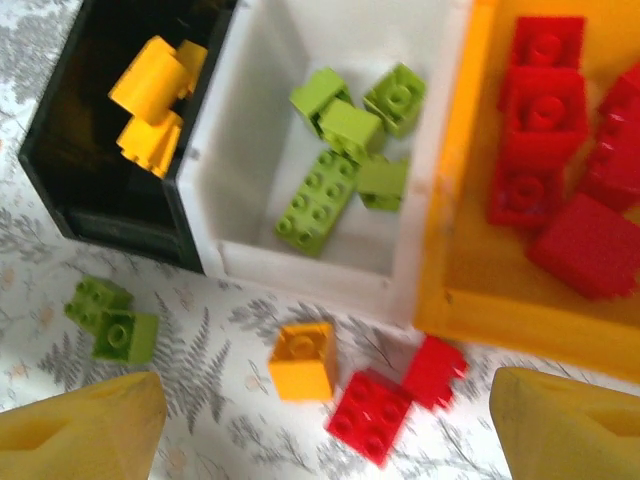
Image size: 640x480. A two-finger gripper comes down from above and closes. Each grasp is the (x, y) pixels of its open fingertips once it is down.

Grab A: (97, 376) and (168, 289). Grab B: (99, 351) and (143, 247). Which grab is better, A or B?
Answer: A

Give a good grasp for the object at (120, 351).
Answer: [[97, 363], [143, 285]]

